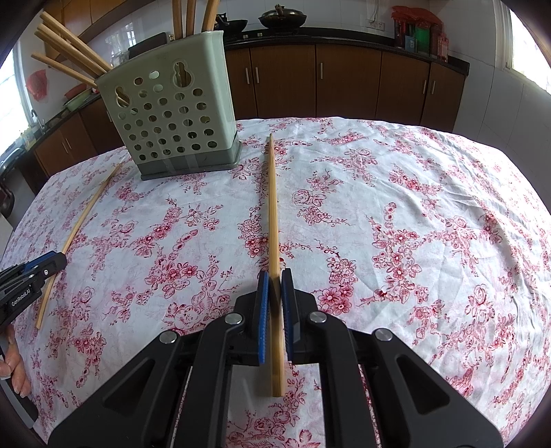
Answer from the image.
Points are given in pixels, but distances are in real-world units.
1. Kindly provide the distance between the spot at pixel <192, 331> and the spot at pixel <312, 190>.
Roughly 14.7 centimeters
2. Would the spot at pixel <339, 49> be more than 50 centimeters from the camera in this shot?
Yes
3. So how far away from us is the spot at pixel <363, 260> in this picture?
Roughly 13.5 centimeters
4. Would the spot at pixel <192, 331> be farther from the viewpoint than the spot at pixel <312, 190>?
No
